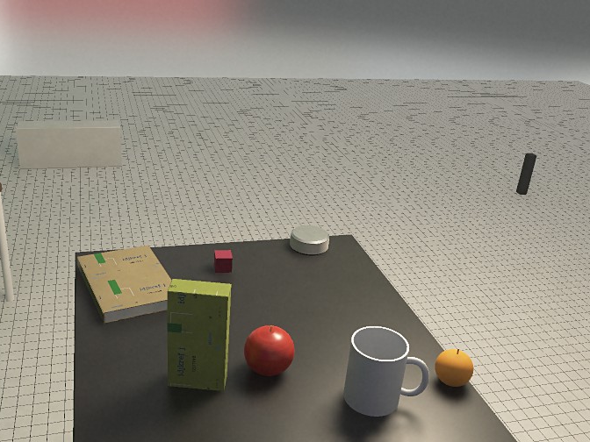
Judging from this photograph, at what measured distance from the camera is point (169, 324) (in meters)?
0.922

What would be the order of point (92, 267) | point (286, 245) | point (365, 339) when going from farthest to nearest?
point (286, 245) → point (92, 267) → point (365, 339)

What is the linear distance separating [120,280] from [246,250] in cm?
29.5

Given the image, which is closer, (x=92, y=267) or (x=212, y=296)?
(x=212, y=296)

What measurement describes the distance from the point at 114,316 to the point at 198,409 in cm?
26.9

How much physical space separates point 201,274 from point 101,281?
0.196m

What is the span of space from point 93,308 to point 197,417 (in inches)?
13.24

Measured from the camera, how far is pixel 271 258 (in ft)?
4.453

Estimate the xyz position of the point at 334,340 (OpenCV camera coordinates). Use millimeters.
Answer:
(69, 208, 1113)

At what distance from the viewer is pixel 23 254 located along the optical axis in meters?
2.628

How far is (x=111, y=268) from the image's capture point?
1.221 m

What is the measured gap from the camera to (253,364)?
98.5 cm

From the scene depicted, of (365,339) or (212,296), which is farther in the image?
(365,339)

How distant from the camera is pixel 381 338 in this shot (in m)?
0.989

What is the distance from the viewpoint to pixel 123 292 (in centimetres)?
115.1

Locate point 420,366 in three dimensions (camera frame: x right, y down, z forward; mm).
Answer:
(184, 213, 938)

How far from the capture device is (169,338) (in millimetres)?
933
